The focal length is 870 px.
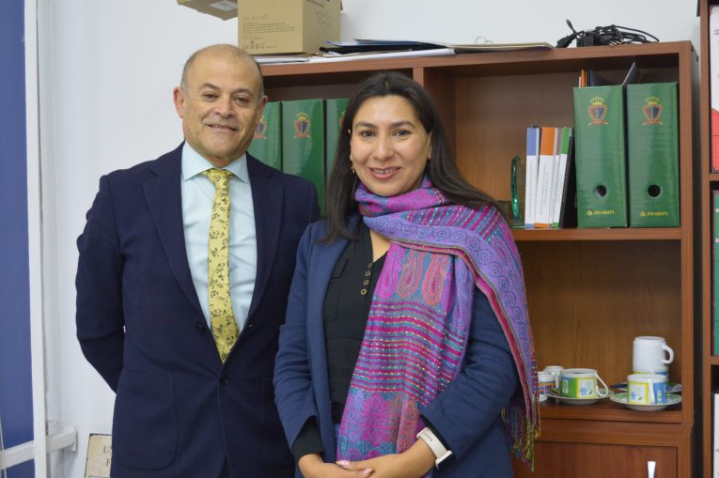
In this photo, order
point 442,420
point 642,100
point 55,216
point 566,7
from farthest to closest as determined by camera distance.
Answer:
point 55,216 → point 566,7 → point 642,100 → point 442,420

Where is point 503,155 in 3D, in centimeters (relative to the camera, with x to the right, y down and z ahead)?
(40, -23, 241)

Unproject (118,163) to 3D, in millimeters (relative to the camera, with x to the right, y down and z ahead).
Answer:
(-782, -245, 2850)

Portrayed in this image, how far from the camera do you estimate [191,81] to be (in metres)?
1.77

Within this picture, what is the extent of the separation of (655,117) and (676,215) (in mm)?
233

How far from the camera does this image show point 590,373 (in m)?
2.15

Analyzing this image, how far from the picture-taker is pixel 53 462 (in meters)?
2.93

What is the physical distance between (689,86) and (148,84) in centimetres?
167

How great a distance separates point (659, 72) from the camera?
2.25m

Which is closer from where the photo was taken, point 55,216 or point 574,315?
point 574,315

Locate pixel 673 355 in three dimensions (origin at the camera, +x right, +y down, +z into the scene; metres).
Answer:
(0.81, 0.30, 2.21)

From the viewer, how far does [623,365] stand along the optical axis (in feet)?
7.57

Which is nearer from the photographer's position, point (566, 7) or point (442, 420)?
point (442, 420)

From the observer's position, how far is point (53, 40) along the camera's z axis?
2.88 metres

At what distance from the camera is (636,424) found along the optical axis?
79.1 inches

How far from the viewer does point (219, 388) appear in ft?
5.63

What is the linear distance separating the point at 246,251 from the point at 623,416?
0.97 metres

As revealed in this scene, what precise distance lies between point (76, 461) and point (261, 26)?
1.60 metres

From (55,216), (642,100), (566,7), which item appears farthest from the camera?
(55,216)

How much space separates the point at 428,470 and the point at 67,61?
198 centimetres

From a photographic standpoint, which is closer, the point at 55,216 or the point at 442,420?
the point at 442,420

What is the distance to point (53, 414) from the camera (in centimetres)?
290

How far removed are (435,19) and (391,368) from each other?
4.13 feet
